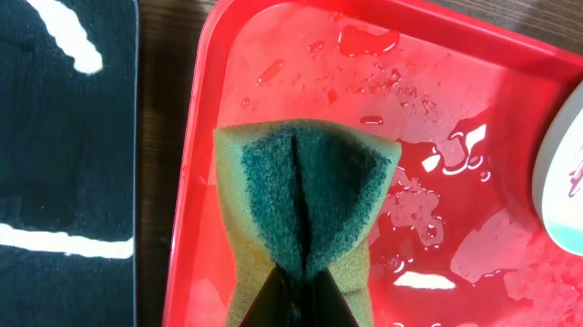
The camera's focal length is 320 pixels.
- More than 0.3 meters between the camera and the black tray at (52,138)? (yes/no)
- No.
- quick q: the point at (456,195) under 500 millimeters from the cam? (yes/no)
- Yes.
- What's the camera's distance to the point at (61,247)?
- Approximately 18.0 centimeters.
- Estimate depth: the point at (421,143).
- Approximately 19.7 centimeters.
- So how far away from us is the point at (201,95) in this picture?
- Approximately 15.7 centimeters.
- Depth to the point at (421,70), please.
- Approximately 18.2 centimeters.
